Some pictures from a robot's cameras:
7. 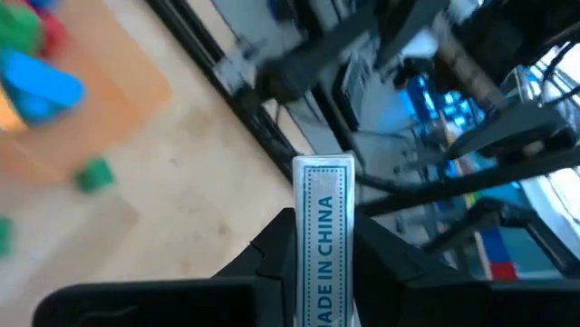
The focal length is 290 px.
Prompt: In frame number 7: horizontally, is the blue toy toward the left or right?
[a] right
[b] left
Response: b

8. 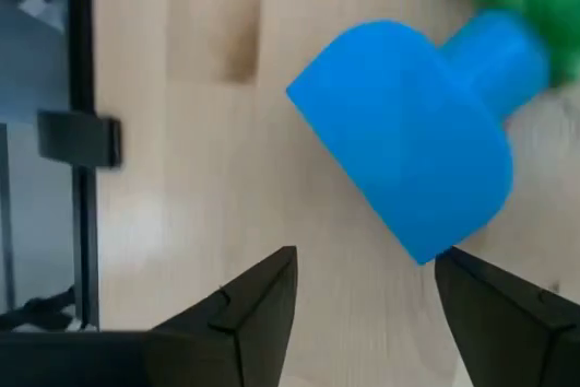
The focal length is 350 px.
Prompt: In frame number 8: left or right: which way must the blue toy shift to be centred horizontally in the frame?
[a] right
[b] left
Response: b

